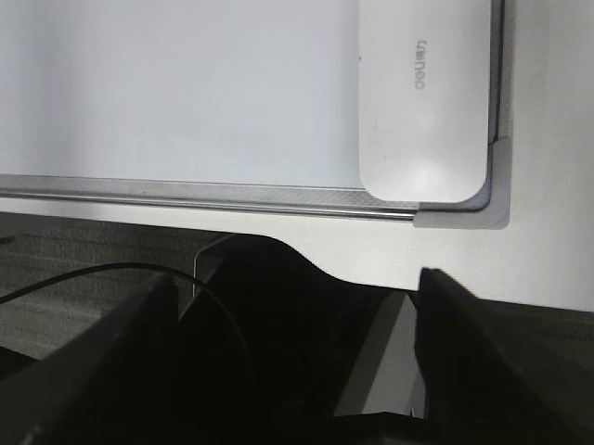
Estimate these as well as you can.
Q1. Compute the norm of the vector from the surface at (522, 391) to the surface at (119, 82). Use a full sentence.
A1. The actual distance between the surface at (522, 391) and the surface at (119, 82) is close to 315 mm.

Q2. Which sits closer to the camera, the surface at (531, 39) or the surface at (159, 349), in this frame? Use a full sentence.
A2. In the depth comparison of the surface at (531, 39) and the surface at (159, 349), the closer one is the surface at (159, 349).

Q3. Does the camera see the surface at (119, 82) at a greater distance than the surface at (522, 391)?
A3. Yes.

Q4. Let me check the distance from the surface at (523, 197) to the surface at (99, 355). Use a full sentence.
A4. A straight line from the surface at (523, 197) to the surface at (99, 355) would be 223 mm long.

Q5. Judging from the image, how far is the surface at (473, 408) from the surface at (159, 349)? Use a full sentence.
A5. In the real scene, the surface at (473, 408) and the surface at (159, 349) are separated by 68 mm, point to point.

